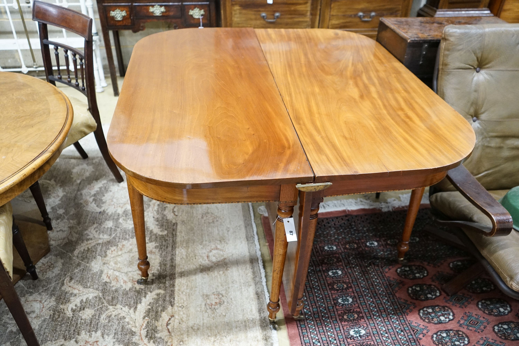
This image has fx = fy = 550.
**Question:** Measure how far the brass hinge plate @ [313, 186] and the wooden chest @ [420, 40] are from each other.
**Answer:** My estimate is 1.03 m.

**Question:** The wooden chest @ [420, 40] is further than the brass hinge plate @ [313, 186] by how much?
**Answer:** 0.68 m farther.

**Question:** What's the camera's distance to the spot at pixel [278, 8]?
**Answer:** Close to 3.20 m.

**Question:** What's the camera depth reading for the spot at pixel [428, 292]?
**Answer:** It's 2.17 m away.

